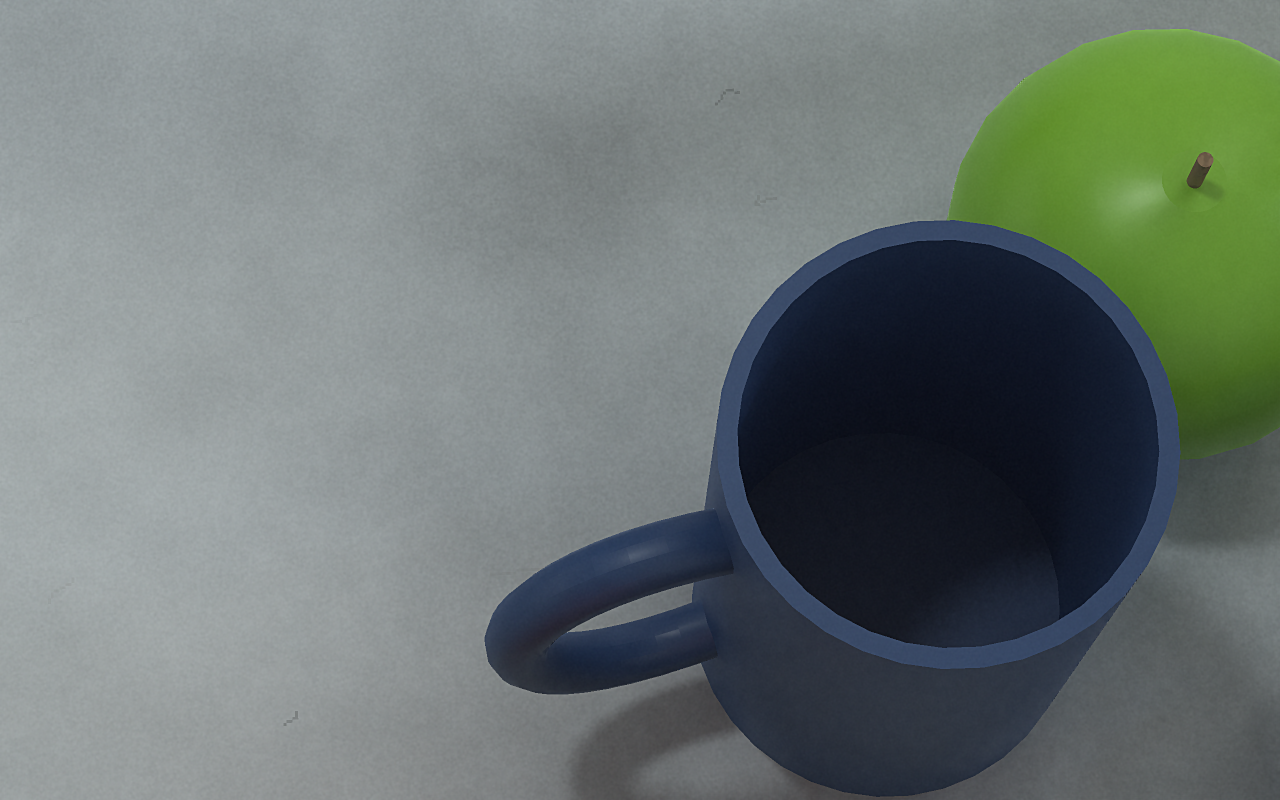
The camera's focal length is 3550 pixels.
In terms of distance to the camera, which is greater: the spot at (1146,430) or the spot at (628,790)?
the spot at (628,790)
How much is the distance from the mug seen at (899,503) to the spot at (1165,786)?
2.6 inches
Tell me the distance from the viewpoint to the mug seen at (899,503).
24.0 inches
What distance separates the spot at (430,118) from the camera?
24.9 inches
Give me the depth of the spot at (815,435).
23.8 inches
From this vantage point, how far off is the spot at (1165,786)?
23.7 inches
